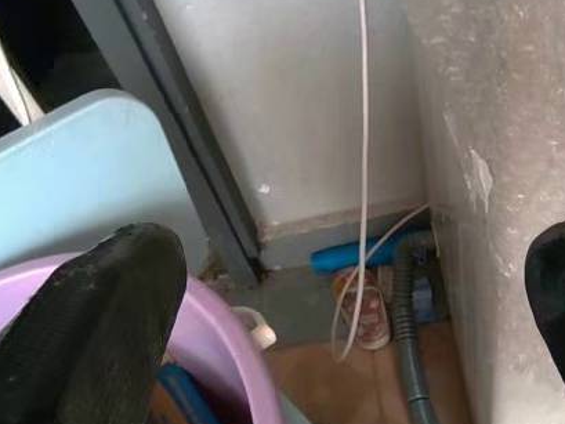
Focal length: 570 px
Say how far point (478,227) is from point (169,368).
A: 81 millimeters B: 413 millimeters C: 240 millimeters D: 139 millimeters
C

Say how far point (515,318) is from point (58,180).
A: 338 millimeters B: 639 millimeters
A

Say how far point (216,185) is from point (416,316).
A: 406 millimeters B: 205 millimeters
A

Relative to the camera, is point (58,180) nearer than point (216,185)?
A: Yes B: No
A

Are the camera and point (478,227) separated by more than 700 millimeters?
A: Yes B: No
B

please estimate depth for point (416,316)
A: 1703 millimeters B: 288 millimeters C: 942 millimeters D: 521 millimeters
C

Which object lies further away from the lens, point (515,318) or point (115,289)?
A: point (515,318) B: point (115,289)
A

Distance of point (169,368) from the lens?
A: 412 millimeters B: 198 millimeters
A

